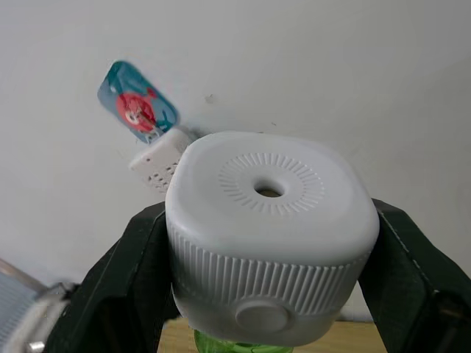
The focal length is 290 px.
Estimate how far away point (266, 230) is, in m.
0.07
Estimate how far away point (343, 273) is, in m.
0.07
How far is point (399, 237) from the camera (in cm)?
6.8
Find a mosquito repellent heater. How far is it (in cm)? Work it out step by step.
Pixel: (272, 217)
Edges: (168, 230), (372, 248)
Span in the image = √((372 - 168)² + (248 - 230)²) = 205 px
True span ≈ 5.0 cm
Distance from the camera = focal length × true span / span in the image = 290 × 5.0 / 205 = 7.1 cm
